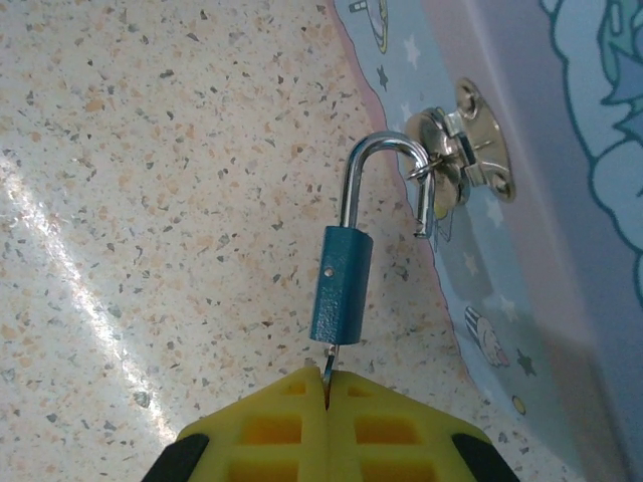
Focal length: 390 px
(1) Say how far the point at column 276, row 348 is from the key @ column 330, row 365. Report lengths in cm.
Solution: 4.7 cm
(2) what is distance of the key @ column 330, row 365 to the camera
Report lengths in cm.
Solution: 8.8 cm
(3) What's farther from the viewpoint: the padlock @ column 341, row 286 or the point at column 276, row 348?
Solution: The point at column 276, row 348
